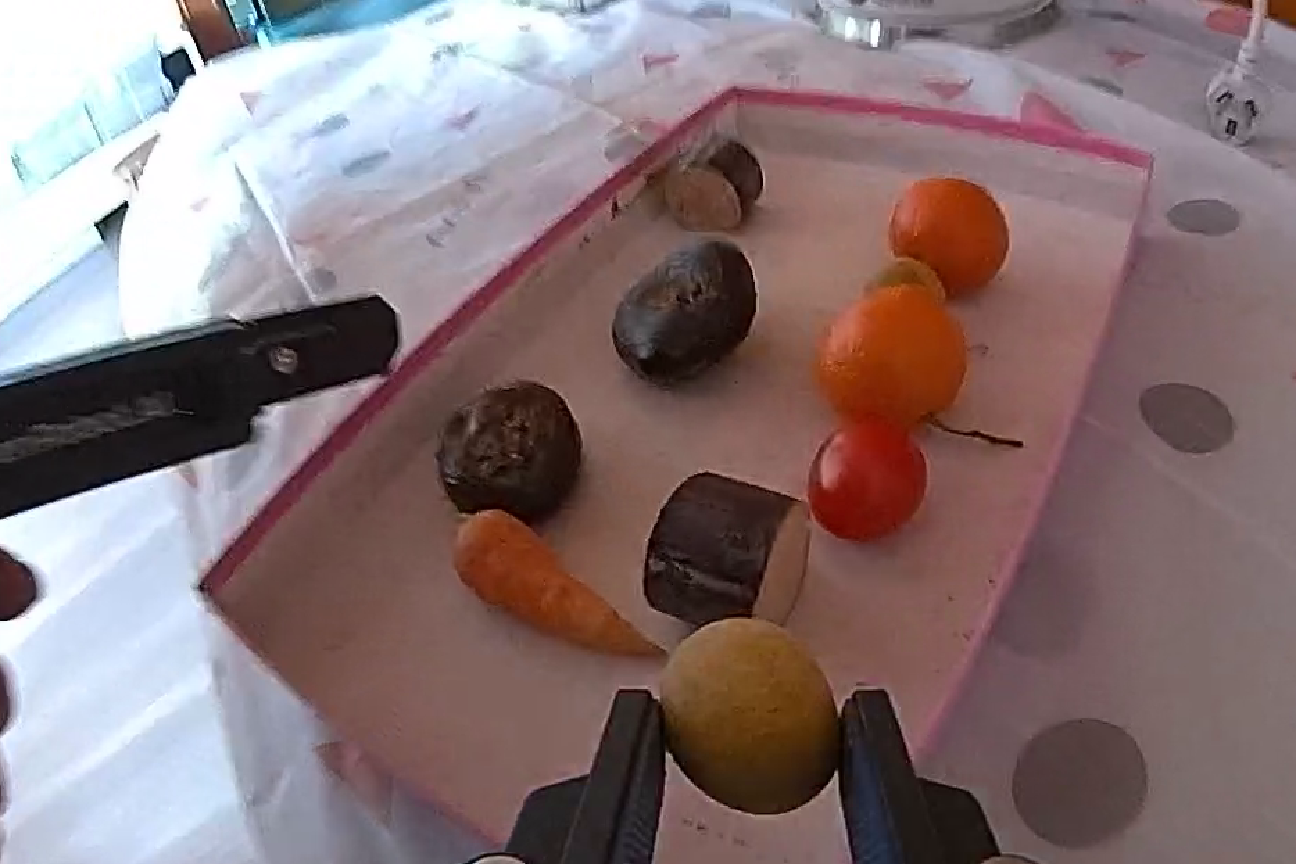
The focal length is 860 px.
Operator: In the photo, is the orange carrot right or left of the red tomato @ (872,474)?
Robot: Left.
Operator: Which way, closer to the camera or farther from it, must the orange carrot be carried to arrive at the small round yellow-green fruit @ (748,699)?
Robot: Closer.
Operator: If the shallow pink-rimmed cardboard tray @ (339,587) stays put, which way does the red tomato @ (872,474) go to reach it, right or left?
Robot: Left.
